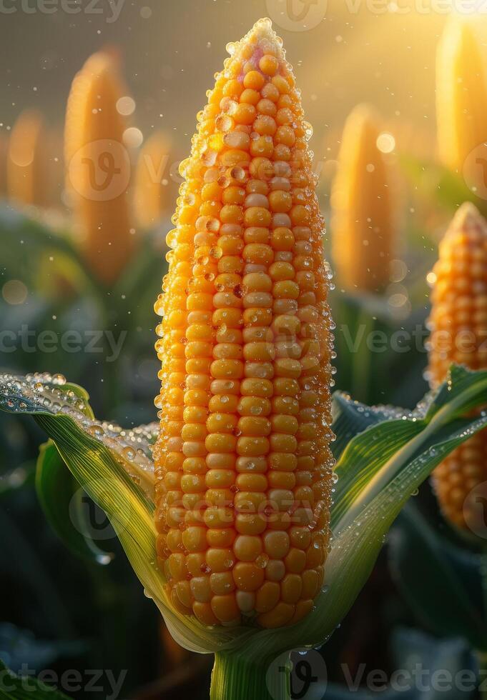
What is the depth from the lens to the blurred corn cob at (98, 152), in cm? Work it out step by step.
Edge pixels: (92, 54), (105, 281)
True span across the line of sight ≈ 12.8 cm
Span in pixels = sqrt((105 - 92)^2 + (281 - 54)^2) = 227 px
Focal length ≈ 1880 px
Distance from the camera = focal length * true span / span in pixels = 1880 * 12.8 / 227 = 106.0 cm
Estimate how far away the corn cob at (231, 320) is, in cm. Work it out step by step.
Edge pixels: (261, 18), (261, 626)
True span across the line of sight ≈ 18.1 cm
Span in pixels = 626 - 18 = 608 px
Distance from the camera = focal length * true span / span in pixels = 1880 * 18.1 / 608 = 56.0 cm
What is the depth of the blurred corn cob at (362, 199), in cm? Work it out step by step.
Edge pixels: (364, 105), (364, 294)
True span across the line of sight ≈ 10.9 cm
Span in pixels = 294 - 105 = 189 px
Distance from the camera = focal length * true span / span in pixels = 1880 * 10.9 / 189 = 108.4 cm
